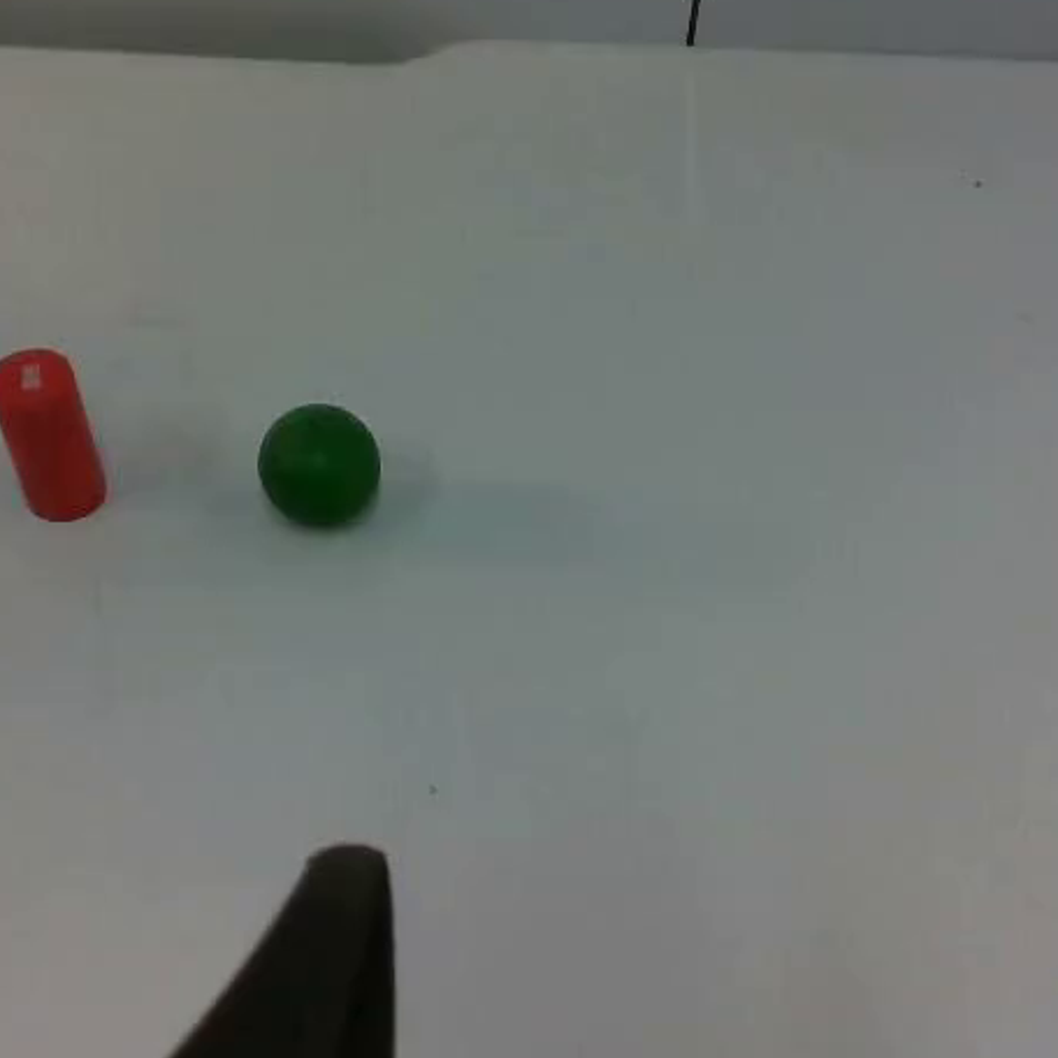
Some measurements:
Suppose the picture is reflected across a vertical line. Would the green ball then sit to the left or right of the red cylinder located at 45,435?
Left.

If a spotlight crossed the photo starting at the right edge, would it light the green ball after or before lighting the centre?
After.

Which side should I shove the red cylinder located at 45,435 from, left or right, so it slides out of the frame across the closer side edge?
Right.

